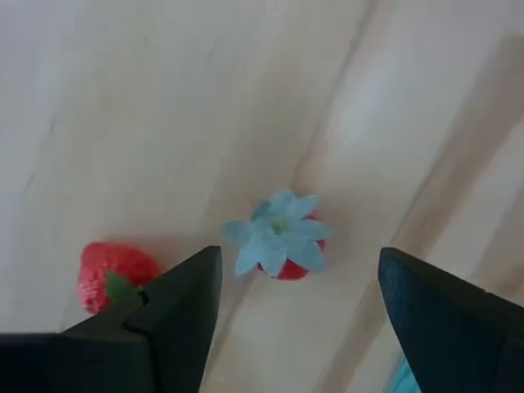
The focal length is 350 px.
<question>Determine the axial distance between the fingertips and the green leaf. In cm, please.</question>
<answer>The green leaf: 2.1 cm.</answer>
<question>Move the jaws to point at the green leaf: how far each way? In cm, please.</question>
<answer>Shift 6.9 cm to the left and 2.4 cm down.</answer>
<question>How much reach is still needed along the approach axis to get level with the red strawberry located at [107, 257]? In cm, please.</question>
<answer>That'd be 3.1 cm.</answer>
<question>Which way, and how far, should the hand shift sideways to be centered on the red strawberry located at [107, 257]? In cm, please.</question>
<answer>Maybe 7.7 cm to the left.</answer>
